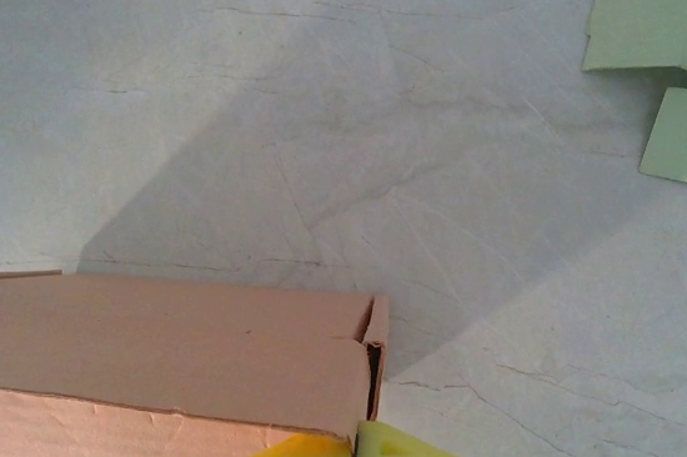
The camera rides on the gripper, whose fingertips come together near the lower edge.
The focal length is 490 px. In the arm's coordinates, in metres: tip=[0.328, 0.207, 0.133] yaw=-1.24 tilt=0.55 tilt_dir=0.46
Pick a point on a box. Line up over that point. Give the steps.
Box: at (69, 385)
Going straight down, the gripper lands at: (374, 370)
Offset right in the image ≈ -0.054 m
Offset up in the image ≈ 0.012 m, after correcting for the viewing angle (in raw pixels, the point is below the landing spot)
Image right, in the arm's axes = (cos(yaw), sin(yaw)) = (cos(-1.24), sin(-1.24)) = (0.325, -0.946)
Image up, in the arm's axes = (-sin(yaw), cos(yaw)) = (0.946, 0.325)
Move = offset right × image right + offset up × image up = -0.054 × (0.325, -0.946) + 0.012 × (0.946, 0.325) = (-0.006, 0.055) m
New position = tip + move = (0.328, 0.207) + (-0.006, 0.055) = (0.322, 0.262) m
Length of the move = √((-0.006)² + 0.055²) = 0.055 m
Lined up before moving (within 0.02 m)? 0.055 ≥ 0.02, so no
